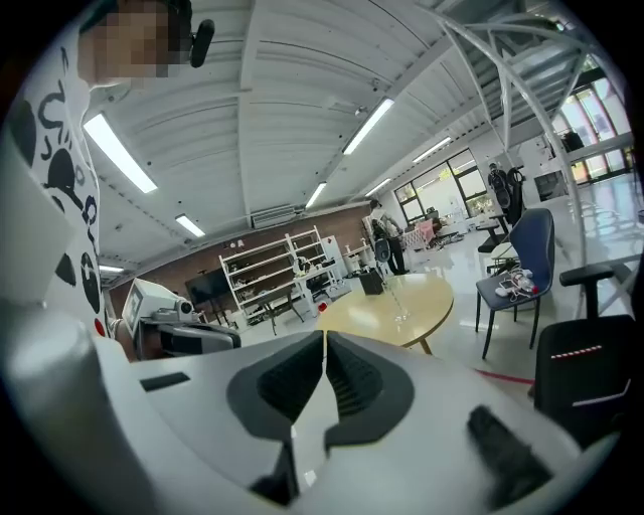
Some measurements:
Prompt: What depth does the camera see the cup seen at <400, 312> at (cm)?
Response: 46.2 cm

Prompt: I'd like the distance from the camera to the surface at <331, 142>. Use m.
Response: 2.538 m

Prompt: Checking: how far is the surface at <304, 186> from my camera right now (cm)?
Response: 398.9 cm

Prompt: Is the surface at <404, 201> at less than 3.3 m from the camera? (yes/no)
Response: no

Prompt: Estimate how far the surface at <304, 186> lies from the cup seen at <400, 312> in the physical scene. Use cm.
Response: 420.2 cm

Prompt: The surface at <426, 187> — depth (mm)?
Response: 4672 mm

